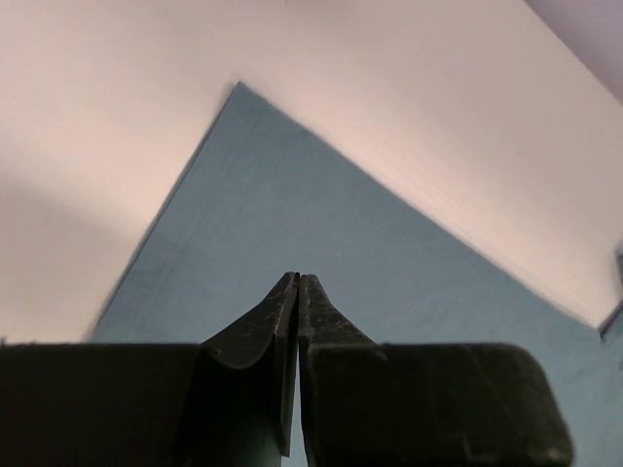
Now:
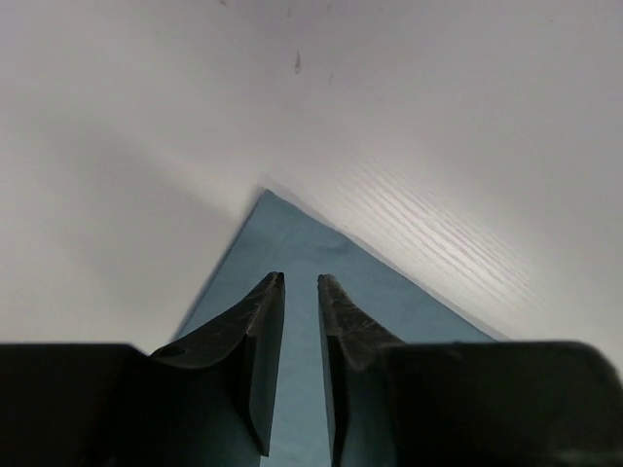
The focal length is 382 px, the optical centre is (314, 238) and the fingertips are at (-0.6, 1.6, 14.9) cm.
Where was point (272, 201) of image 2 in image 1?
[243, 94]
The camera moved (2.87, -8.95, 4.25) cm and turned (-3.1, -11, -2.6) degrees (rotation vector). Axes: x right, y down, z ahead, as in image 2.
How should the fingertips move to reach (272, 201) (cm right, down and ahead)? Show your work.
Match in image 1: (243, 94)
Lens distortion: small
With the camera's turn undone = (243, 94) rotated by (3.1, 11, 2.6) degrees = (323, 71)
Disparity in y = 71 - 201 = -130 px
Pixels from centre = 71 - 238 = -167 px
Depth = (focal length × move down - pixels from centre × move ahead) / disparity = (382 × (-8.95) - (-167) × 4.25) / (-130) = (-3418.9 - (-709.75)) / (-130) = -2709.15 / (-130) = 20.8 cm
Right of the camera = (x - centre x) × depth / focal length = (272 - 314) × 20.8 / 382 = -2.3 cm
Down from the camera = (y - centre y) × depth / focal length = (201 - 238) × 20.8 / 382 = -2.0 cm
Offset = (right, down, depth) - fingertips = (-2.3, -2.0, 20.8) - (-0.6, 1.6, 14.9) = (-1.7, -3.6, 5.9) cm
If I closed now, would that point be between the fingertips? no
